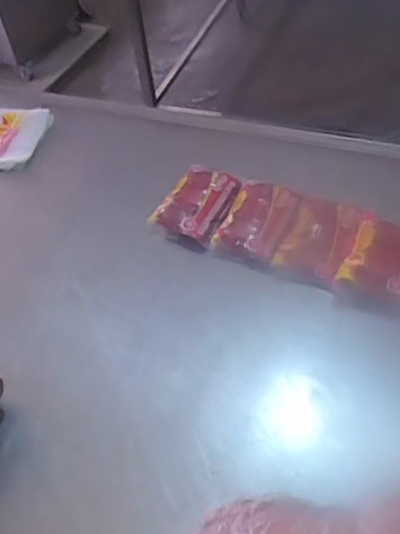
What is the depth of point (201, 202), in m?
0.880
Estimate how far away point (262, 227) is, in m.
0.832
